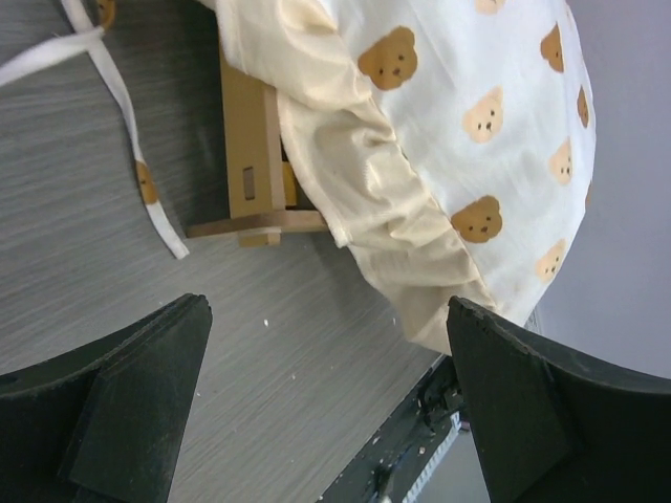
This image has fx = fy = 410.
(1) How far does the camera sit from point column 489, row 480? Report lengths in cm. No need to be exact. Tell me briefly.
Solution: Roughly 11 cm.
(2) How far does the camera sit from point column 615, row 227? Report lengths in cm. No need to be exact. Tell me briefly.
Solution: Roughly 67 cm.
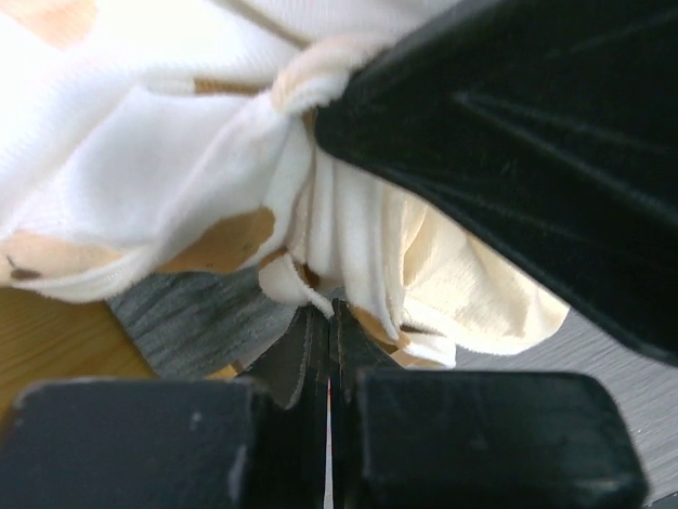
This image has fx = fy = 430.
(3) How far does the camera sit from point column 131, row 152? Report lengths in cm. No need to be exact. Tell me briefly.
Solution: Roughly 9 cm.
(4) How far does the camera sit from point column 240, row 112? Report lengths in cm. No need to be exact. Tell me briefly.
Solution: Roughly 9 cm.
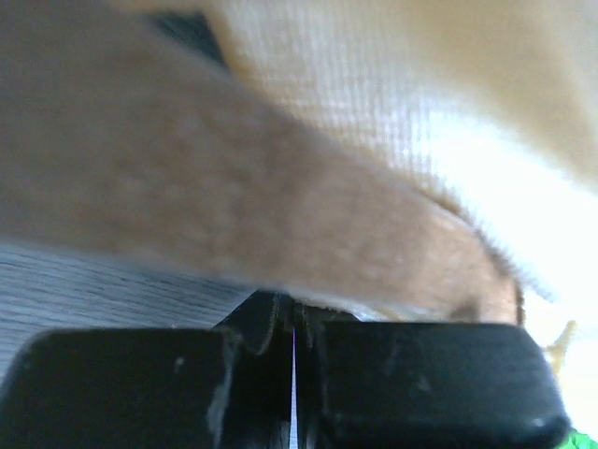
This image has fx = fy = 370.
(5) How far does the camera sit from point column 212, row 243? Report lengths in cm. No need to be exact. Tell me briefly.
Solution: Roughly 9 cm.
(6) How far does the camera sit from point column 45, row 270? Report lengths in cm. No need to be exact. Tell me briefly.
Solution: Roughly 10 cm.
